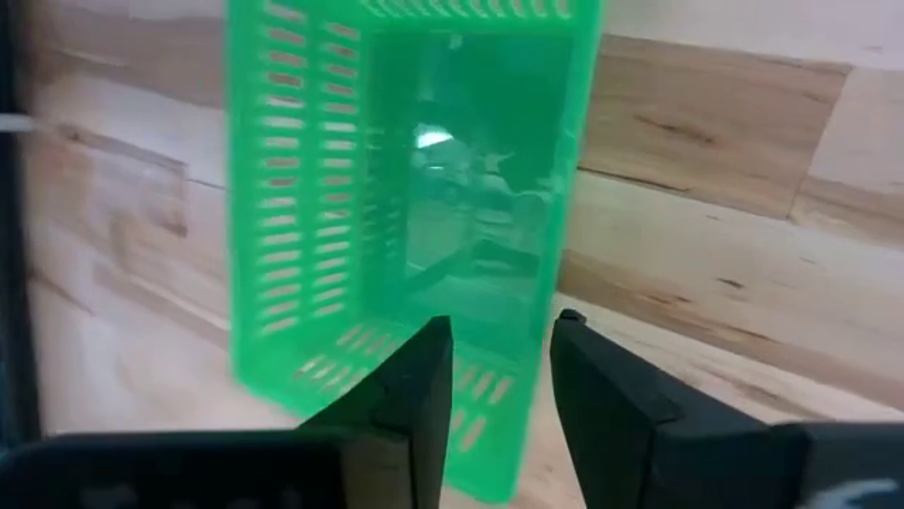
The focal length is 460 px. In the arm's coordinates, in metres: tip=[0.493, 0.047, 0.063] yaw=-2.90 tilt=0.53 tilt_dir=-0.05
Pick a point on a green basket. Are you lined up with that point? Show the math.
Green basket: at (410, 103)
Spot straight below the gripper: (582, 273)
Gap right in the image ≈ -0.070 m
Gap up in the image ≈ 0.062 m
Image right, in the arm's axes = (cos(yaw), sin(yaw)) = (cos(-2.90), sin(-2.90)) = (-0.971, -0.239)
Image up, in the arm's axes = (-sin(yaw), cos(yaw)) = (0.239, -0.971)
Move = gap right * image right + gap up * image up = -0.070 * (-0.971, -0.239) + 0.062 * (0.239, -0.971) = (0.083, -0.043) m
New position = tip + move = (0.493, 0.047) + (0.083, -0.043) = (0.576, 0.004) m
Length of the move = sqrt(0.083^2 + (-0.043)^2) = 0.093 m
Lined up (within 0.02 m)? 0.093 >= 0.02, so no
